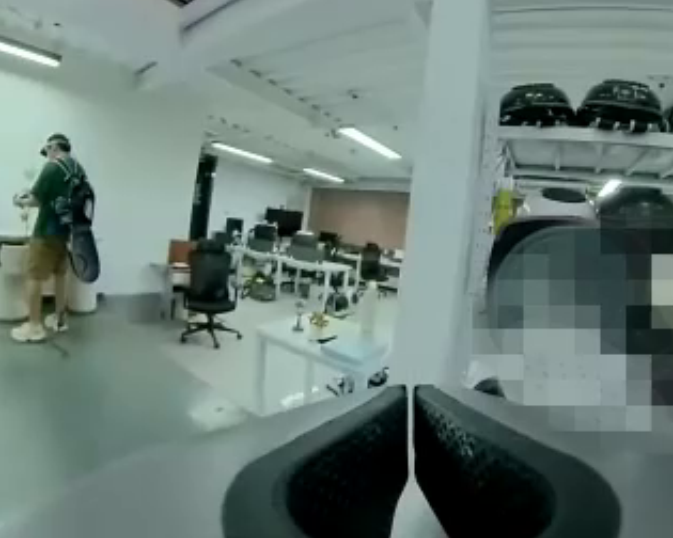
Please tell me the depth of point [184, 327] as seen from the camera.
A. 7.3 feet B. 13.0 feet
Answer: B
Does the camera see point [340, 80] at a greater distance than point [624, 97]?
A. No B. Yes
Answer: B
Point [167, 252] is how far from the camera?
A. 23.2 feet B. 13.4 feet
Answer: B
Need the farther of point [477, 186] and point [385, 105] from the camera.
A. point [477, 186] B. point [385, 105]
Answer: B
